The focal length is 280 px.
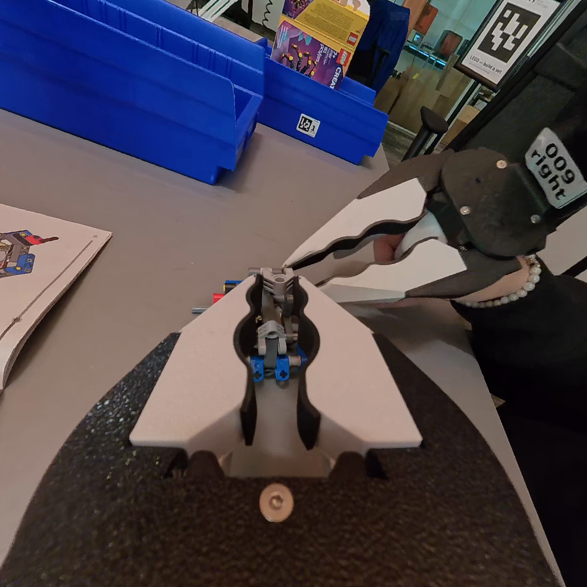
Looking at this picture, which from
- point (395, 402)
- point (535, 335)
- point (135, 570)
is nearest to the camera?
point (135, 570)

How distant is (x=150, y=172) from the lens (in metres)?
0.296

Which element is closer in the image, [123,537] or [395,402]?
[123,537]

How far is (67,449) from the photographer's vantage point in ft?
0.188

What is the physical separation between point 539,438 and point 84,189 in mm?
453

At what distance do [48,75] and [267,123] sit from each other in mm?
409

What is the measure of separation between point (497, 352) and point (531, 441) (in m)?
0.078

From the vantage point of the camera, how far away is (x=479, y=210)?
0.180m

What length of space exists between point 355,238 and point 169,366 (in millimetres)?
133

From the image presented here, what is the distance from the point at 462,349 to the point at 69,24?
0.439 metres

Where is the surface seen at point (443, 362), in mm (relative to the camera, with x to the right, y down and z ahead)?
(137, 65, 265)

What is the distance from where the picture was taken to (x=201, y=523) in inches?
1.74

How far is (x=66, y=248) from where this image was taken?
0.630 ft

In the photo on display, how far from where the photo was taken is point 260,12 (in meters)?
3.977

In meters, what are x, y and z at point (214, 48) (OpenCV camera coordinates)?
(-0.107, -0.325, 0.391)

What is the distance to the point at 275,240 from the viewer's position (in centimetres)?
29.7

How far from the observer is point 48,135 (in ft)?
0.900

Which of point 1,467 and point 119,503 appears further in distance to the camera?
point 1,467

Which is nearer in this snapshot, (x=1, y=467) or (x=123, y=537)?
(x=123, y=537)

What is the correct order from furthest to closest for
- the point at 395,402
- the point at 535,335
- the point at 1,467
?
the point at 535,335
the point at 1,467
the point at 395,402

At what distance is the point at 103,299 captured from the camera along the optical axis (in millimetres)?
182

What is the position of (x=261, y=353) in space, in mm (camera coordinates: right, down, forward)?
(-19, 36, 162)

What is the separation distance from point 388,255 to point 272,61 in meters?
0.476
